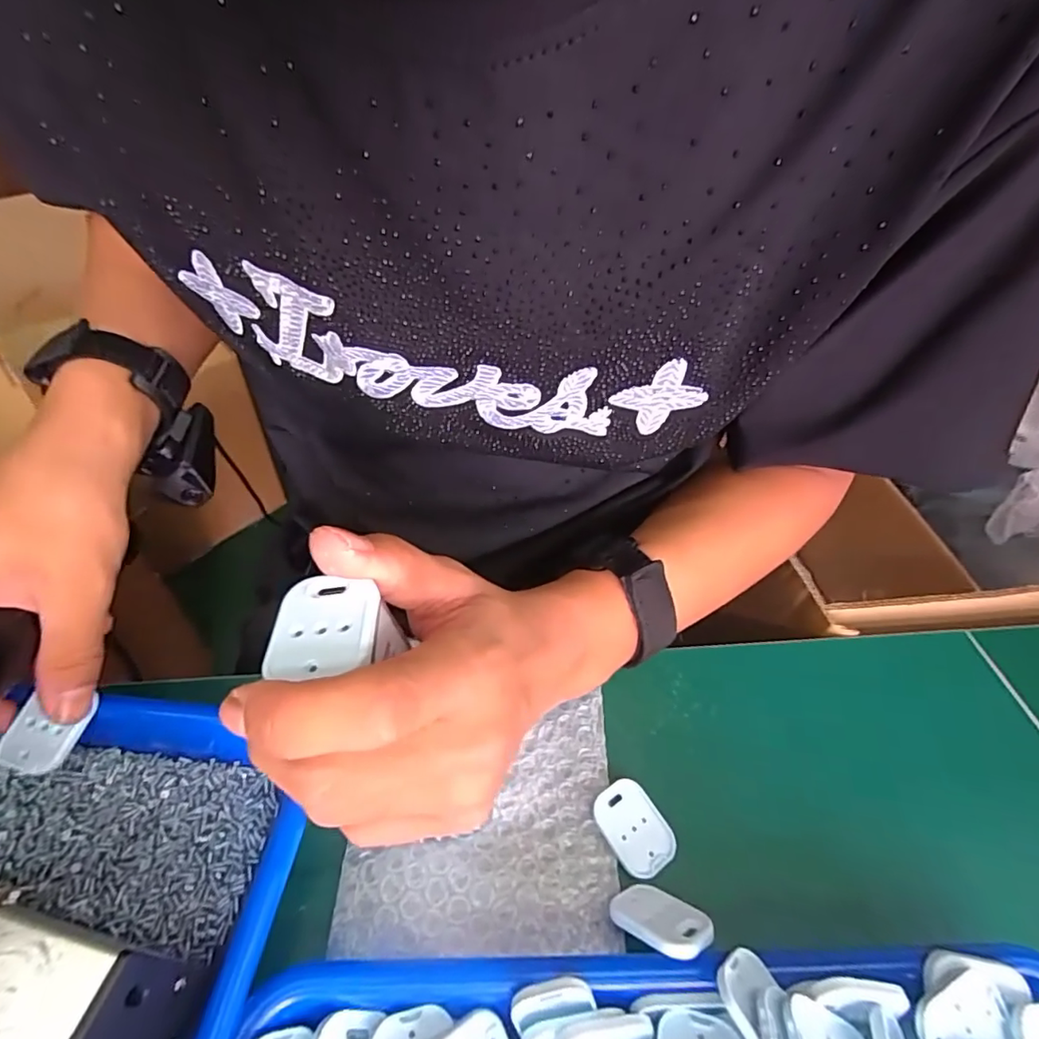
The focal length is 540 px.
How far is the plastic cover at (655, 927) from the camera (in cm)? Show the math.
Edges: (615, 895), (708, 947)
Real span: about 4.5 cm
Span in pixels = sqrt((708 - 615)^2 + (947 - 895)^2) = 107 px
Distance from the camera = focal length * real span / span in pixels = 540 * 4.5 / 107 = 22.7 cm
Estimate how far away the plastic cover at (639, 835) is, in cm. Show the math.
Edges: (604, 789), (662, 870)
Real span: about 4.9 cm
Span in pixels = sqrt((662 - 604)^2 + (870 - 789)^2) = 100 px
Distance from the camera = focal length * real span / span in pixels = 540 * 4.9 / 100 = 26.5 cm
